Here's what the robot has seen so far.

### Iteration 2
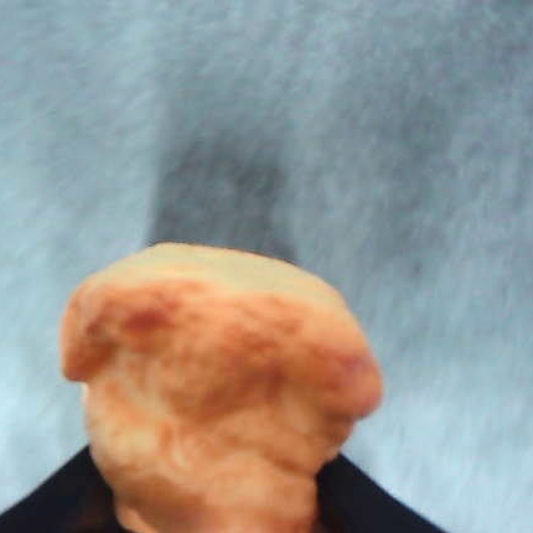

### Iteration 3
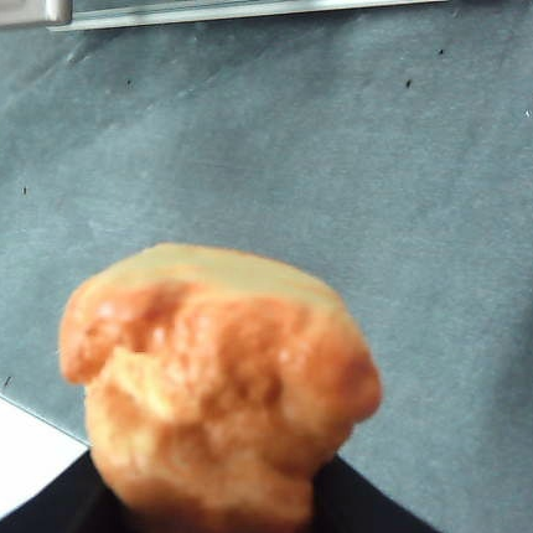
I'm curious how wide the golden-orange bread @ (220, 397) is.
about 0.047 metres

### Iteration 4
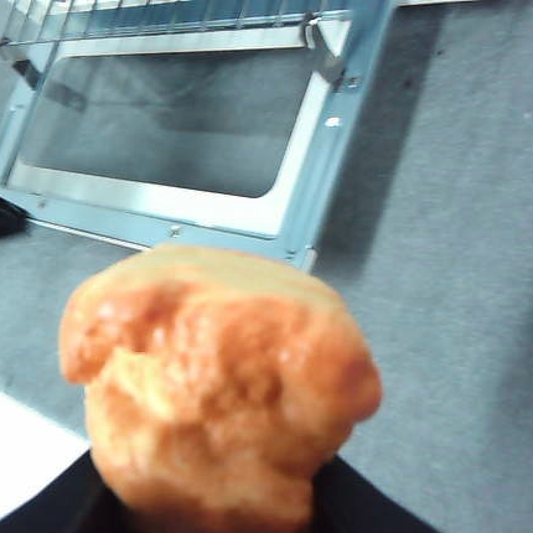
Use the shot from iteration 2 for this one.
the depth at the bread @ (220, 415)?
about 0.079 metres
